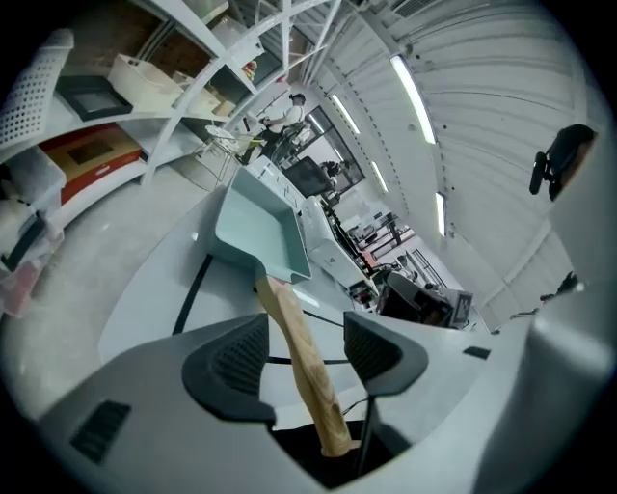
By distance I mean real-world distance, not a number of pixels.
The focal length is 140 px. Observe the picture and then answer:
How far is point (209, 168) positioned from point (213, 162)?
0.207 m

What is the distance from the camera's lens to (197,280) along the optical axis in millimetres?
119

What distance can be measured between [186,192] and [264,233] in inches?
54.36

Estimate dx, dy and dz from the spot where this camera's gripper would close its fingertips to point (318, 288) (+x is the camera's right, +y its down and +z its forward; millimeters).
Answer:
(16, 45, 215)

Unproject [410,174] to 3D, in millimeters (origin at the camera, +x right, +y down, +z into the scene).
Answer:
(2589, -1802, 3036)

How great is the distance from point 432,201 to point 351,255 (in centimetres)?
394.3

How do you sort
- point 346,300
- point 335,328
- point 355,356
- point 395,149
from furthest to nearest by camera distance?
point 395,149, point 346,300, point 335,328, point 355,356

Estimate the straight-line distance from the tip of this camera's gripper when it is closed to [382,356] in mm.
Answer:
63

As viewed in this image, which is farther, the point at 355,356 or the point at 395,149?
the point at 395,149

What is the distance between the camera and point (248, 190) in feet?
0.894

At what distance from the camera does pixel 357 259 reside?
44.1 centimetres

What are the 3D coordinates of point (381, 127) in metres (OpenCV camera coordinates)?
(1.793, -2.875, 2.772)

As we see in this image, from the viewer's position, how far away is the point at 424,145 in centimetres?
194.4

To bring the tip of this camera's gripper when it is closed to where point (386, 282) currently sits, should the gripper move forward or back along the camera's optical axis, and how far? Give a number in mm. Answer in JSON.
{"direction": "forward", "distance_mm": 92}

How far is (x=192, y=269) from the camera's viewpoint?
0.394ft

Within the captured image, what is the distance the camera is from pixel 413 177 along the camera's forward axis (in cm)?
300.1

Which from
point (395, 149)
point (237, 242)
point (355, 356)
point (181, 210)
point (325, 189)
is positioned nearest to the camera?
point (355, 356)

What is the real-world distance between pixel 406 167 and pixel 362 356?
169.83 inches

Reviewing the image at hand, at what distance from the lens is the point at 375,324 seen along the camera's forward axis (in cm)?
6.2

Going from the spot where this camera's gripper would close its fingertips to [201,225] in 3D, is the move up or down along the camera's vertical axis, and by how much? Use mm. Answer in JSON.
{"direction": "up", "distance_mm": 78}

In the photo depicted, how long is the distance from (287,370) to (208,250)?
0.170 meters

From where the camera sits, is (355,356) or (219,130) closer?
(355,356)

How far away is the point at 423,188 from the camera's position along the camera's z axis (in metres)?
2.885

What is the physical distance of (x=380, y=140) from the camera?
125.17 inches

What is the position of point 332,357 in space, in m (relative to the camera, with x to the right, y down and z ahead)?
(0.044, 0.204, 0.224)

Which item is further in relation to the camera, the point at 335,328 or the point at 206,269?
the point at 335,328

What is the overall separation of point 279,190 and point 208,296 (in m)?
0.453
